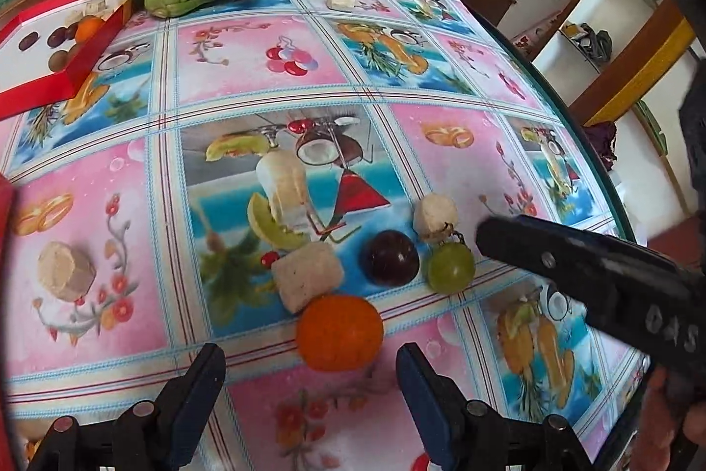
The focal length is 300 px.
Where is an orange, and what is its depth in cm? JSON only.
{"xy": [339, 328], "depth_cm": 11.0}
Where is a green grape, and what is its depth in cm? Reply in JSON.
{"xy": [451, 263], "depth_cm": 14.1}
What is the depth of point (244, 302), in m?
0.14
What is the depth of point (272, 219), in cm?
15.4
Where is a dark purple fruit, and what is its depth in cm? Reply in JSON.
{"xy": [388, 257], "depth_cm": 13.4}
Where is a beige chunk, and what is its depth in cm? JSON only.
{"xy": [309, 272], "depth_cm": 12.3}
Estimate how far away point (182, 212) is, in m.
0.15
